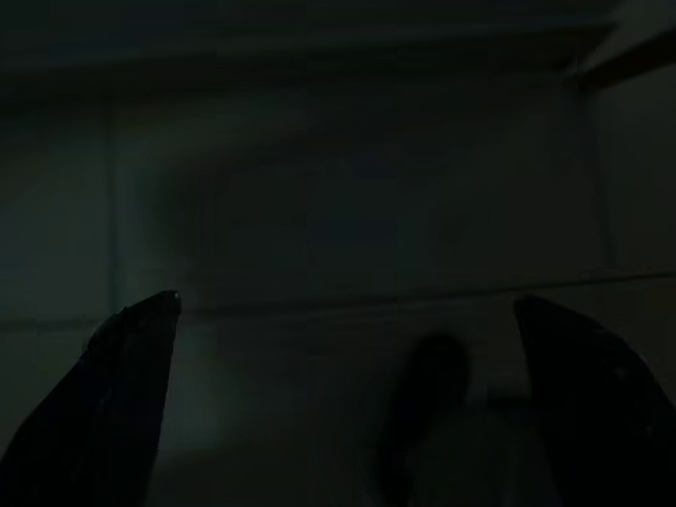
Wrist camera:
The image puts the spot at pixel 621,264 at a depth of 25.4 inches.
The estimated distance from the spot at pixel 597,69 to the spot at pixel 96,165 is 23.3 inches.
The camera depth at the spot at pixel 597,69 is 25.7 inches.
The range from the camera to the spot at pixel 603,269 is 25.4 inches.
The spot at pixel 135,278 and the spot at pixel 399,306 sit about 11.7 inches from each other.
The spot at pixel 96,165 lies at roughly 25.5 inches from the camera.
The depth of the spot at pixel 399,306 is 24.7 inches.
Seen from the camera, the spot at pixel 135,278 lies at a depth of 24.6 inches.
